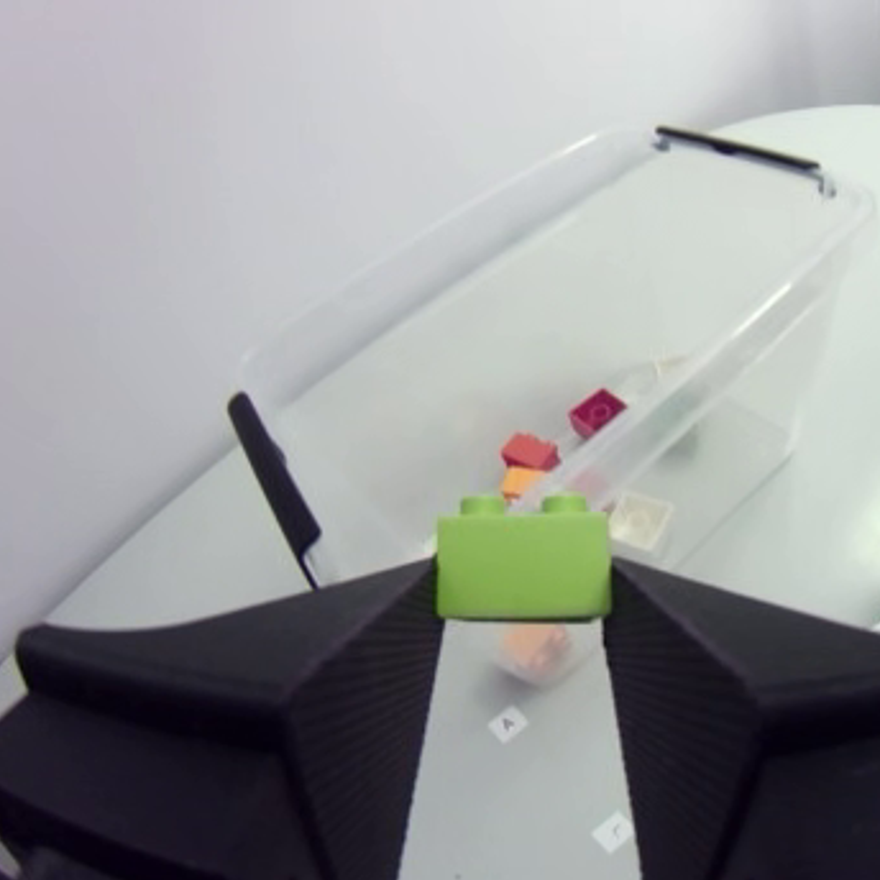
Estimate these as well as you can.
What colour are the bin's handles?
The bin's handles are black.

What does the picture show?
A black two-fingered gripper holds a toy brick in front of a clear plastic bin with a few more bricks in it, on a pale table.

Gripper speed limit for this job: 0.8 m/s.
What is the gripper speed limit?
0.8 m/s

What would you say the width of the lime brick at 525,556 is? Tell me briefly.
Around 0.020 m across.

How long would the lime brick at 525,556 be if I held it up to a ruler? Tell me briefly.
Roughly 0.032 m at its longest.

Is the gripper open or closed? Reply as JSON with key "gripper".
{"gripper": "closed on a brick"}

